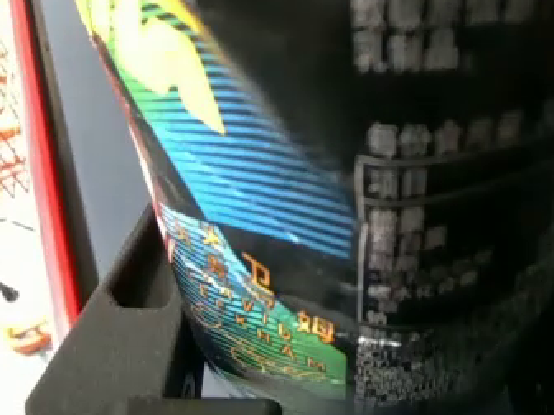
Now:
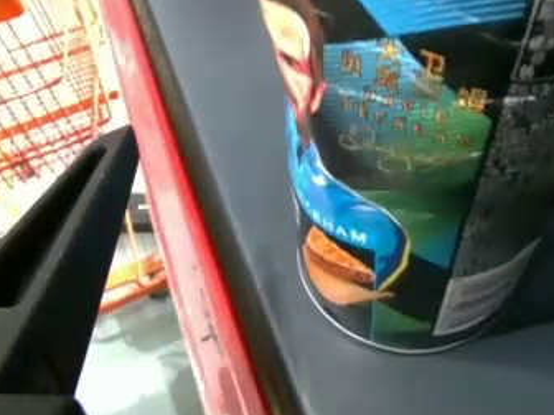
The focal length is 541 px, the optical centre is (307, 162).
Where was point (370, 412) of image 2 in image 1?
out of view
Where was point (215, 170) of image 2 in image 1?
[97, 270]
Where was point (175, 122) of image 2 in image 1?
[65, 212]
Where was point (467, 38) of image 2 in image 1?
moved
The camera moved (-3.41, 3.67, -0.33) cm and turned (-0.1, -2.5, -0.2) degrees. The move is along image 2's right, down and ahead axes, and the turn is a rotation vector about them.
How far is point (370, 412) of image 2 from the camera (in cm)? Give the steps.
Same point in image 1: out of view, so can't triangulate
Depth: about 15.1 cm
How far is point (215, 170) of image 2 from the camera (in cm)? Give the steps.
Same point in image 1: (97, 270)
Lens distortion: small
With the camera's turn undone = (97, 270) rotated by (0.1, 2.5, 0.2) degrees = (123, 267)
Disparity in y = 267 - 170 = 97 px
Pixels from centre = 267 - 162 = 105 px
Depth = (focal length * move down - pixels from centre * move ahead) / disparity = (541 * 3.67 - 105 * (-0.33)) / 97 = (1985.47 - (-34.65)) / 97 = 2020.12 / 97 = 20.8 cm
